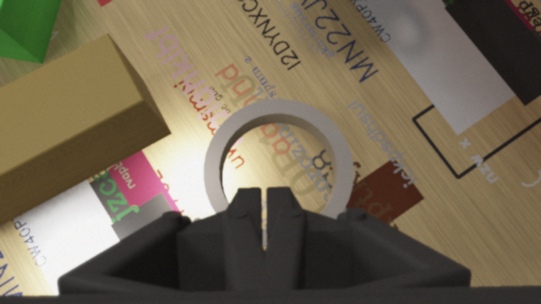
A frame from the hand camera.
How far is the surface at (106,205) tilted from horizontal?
0°
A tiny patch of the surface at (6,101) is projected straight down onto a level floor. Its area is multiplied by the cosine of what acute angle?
0°
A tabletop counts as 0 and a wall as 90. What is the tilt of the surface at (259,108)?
0°
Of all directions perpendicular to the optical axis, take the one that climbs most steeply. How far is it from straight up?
78°
